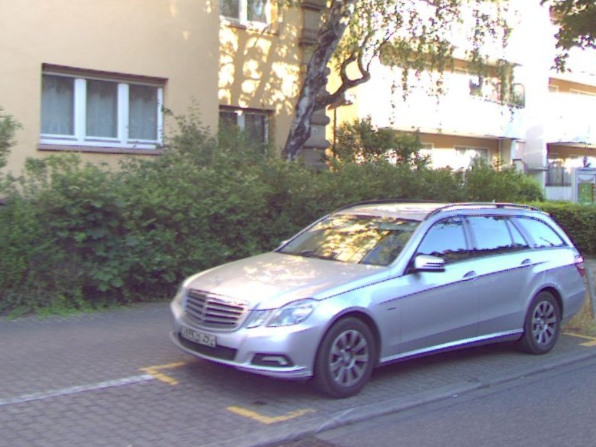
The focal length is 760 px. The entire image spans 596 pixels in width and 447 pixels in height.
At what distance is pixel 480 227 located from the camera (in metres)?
8.53

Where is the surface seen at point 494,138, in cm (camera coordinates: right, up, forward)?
(736, 315, 3044)

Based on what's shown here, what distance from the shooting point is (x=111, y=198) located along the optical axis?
984 centimetres

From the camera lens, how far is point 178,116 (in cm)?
1373

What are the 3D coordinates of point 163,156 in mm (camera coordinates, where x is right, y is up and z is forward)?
(-1967, 941, 10967)

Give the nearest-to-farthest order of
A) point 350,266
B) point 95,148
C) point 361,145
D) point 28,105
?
point 350,266 → point 28,105 → point 95,148 → point 361,145

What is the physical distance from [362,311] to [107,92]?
27.1ft

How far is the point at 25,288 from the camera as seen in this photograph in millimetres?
9227

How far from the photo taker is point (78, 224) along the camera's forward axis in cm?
982

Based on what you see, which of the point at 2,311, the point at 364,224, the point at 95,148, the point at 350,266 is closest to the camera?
the point at 350,266

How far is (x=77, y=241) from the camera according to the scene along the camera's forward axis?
9.40 meters

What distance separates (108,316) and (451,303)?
411 centimetres

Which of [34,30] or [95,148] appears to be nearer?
[34,30]

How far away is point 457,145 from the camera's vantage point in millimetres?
28721

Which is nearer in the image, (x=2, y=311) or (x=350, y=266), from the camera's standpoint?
(x=350, y=266)

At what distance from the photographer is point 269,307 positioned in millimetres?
6193

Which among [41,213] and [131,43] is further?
[131,43]

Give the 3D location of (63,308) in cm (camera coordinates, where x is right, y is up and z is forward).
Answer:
(-294, -103, 930)

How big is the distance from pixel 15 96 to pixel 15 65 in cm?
47

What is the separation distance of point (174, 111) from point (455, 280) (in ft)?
25.9

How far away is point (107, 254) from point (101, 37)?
178 inches

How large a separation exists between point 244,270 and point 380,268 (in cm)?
115

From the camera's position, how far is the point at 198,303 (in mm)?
6474
